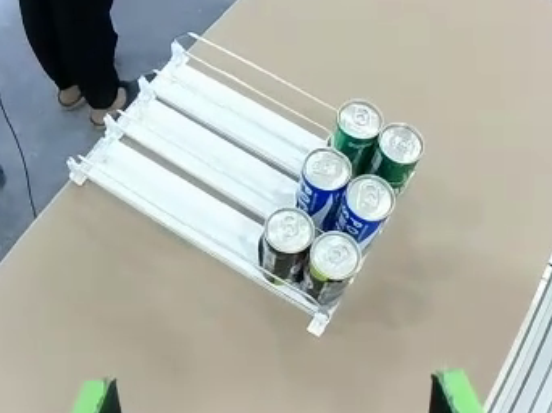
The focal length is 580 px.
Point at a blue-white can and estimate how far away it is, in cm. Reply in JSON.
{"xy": [326, 171], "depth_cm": 60.4}
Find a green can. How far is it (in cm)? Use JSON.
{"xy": [401, 147], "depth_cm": 62.1}
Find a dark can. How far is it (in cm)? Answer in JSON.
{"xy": [333, 265], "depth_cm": 58.1}
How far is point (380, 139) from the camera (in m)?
0.623
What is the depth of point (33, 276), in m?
0.681
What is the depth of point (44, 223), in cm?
71.1
